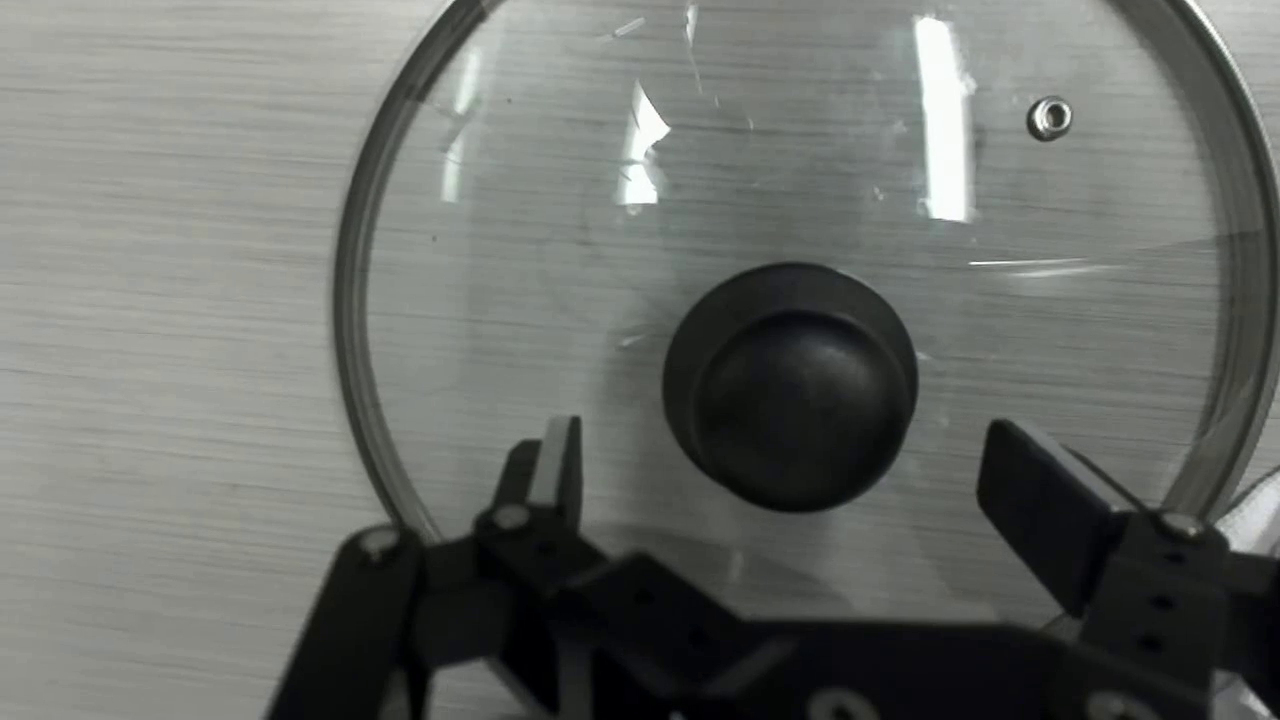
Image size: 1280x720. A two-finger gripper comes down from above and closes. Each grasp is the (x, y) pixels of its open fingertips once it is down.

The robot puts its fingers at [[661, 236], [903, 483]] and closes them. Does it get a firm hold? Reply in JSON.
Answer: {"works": true}

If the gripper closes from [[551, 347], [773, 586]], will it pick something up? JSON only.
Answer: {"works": false, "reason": "slips"}

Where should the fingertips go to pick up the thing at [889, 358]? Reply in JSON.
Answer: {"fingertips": [[625, 414], [946, 314]]}

